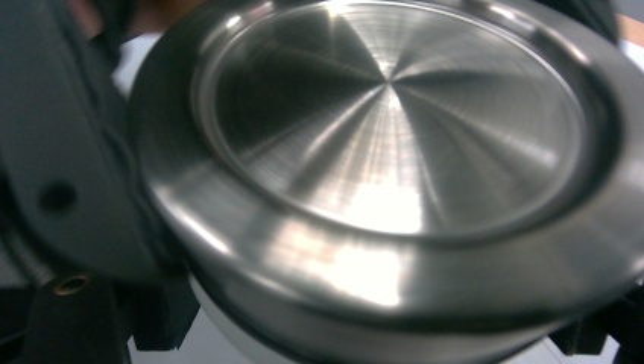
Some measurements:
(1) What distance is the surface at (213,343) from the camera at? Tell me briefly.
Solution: Close to 6.6in.
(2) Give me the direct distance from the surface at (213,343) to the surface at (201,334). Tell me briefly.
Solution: It comes to 0.3in.
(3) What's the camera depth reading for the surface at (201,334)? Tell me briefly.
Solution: Depth: 6.7in.
